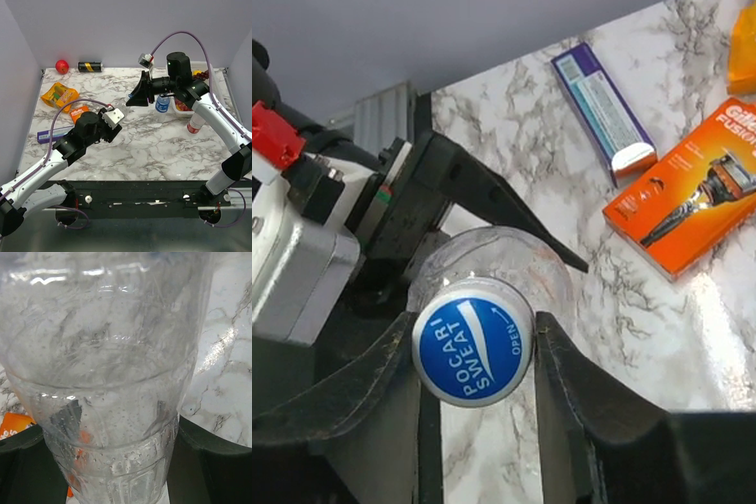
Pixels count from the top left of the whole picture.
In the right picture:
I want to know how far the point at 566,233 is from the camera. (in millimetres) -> That's 544 millimetres.
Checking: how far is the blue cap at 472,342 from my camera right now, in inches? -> 4.8 inches or so.
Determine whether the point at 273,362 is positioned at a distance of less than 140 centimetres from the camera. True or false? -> True.
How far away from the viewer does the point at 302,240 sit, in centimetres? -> Somewhere near 15.4 centimetres.
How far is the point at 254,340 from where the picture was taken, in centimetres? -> The depth is 64.7 centimetres.
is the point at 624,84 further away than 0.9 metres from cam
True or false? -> False.
